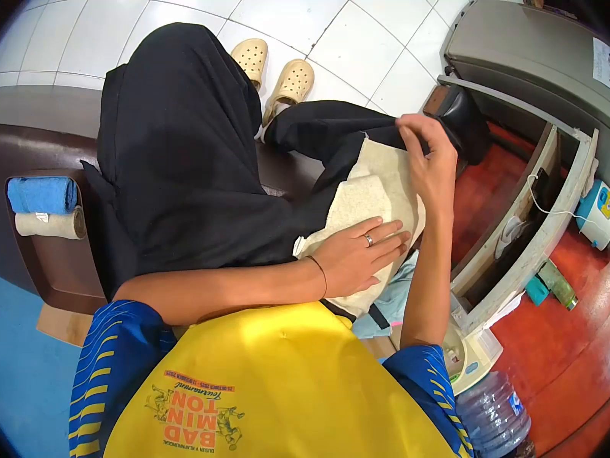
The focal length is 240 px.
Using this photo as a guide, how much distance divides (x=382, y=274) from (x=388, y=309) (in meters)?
0.203

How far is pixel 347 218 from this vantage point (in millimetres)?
313

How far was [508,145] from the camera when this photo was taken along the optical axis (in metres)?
0.806

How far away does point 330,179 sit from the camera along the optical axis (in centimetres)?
35.8

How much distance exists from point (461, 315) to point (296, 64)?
0.932 metres

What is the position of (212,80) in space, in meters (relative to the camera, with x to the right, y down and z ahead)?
(-0.103, -0.166, 0.207)

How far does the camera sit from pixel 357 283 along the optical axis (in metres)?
0.310

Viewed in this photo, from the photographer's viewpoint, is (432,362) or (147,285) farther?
(432,362)

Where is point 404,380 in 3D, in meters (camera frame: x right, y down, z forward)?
(0.128, 0.193, 0.234)

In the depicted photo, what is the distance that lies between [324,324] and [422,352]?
151 millimetres

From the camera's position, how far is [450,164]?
237 millimetres

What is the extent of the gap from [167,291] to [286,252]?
6.15 inches

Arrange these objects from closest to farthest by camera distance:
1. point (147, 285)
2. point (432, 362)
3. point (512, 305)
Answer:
point (147, 285) → point (432, 362) → point (512, 305)

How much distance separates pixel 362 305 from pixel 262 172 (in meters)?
0.478

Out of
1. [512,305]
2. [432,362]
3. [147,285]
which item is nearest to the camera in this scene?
[147,285]

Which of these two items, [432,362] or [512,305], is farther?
[512,305]

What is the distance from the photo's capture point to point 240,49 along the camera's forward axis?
1.757ft

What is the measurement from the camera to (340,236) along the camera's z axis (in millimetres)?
313

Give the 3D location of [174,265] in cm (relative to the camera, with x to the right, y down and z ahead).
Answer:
(-15.0, 4.1, 23.7)

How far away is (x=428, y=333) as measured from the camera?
29.0cm

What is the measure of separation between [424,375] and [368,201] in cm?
25.3

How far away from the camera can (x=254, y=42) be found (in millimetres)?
539

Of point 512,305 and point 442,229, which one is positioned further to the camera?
point 512,305
